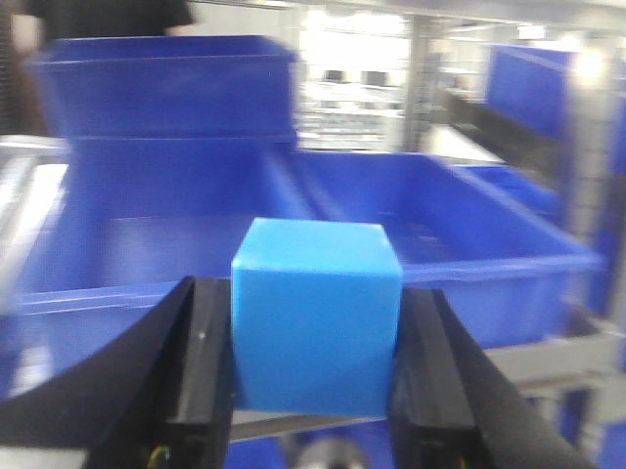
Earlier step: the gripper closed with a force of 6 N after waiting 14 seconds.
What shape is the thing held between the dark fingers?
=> Like a cube
How much further from the lens than the point at x=134, y=417 is the point at x=239, y=137? [cm]
=> I'd say 83.5 cm.
How far away from the viewer does the blue block at pixel x=315, y=304 sit? [cm]
=> That's 9.9 cm.
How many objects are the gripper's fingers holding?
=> The gripper is holding one object.
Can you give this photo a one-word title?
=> Grasped
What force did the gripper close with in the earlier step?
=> 6 N
